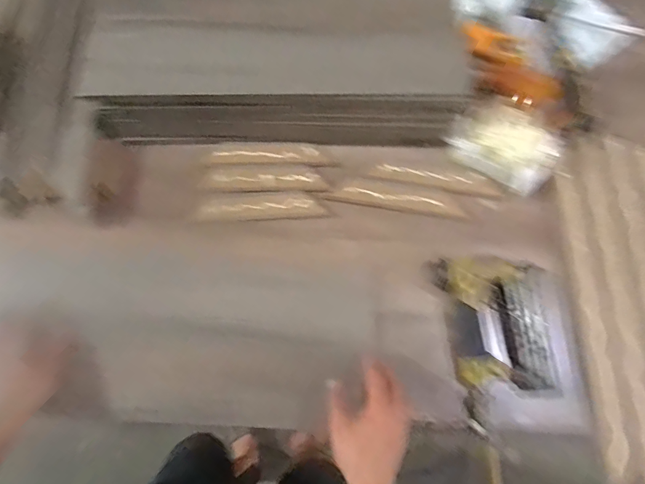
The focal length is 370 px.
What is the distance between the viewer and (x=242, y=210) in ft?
1.911

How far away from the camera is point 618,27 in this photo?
677mm

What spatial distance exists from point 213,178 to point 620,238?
2.058ft

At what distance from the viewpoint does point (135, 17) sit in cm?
50.2

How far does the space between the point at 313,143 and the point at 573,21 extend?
50.0cm

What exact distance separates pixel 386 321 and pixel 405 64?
0.404 m

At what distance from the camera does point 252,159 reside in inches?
24.07

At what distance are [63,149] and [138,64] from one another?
189 mm

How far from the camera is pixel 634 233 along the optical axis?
1.971 ft

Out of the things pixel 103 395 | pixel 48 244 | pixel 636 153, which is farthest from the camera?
pixel 636 153

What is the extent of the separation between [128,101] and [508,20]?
0.648m

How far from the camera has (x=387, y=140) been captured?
2.002 ft

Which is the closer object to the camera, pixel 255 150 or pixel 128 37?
pixel 128 37

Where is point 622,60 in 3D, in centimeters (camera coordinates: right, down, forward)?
(50.5, -30.8, 67.4)

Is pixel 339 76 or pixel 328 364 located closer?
pixel 328 364

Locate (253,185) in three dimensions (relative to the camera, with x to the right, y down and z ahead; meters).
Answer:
(-0.113, -0.092, 0.596)

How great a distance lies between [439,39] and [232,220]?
1.426ft

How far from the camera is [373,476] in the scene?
0.439m

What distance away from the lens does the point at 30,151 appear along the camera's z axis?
0.553 meters

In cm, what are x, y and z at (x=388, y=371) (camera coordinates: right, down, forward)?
(8.8, 17.5, 51.4)

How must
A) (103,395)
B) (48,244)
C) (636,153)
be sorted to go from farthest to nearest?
1. (636,153)
2. (48,244)
3. (103,395)

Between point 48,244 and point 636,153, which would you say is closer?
point 48,244

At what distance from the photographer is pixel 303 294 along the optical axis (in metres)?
0.539
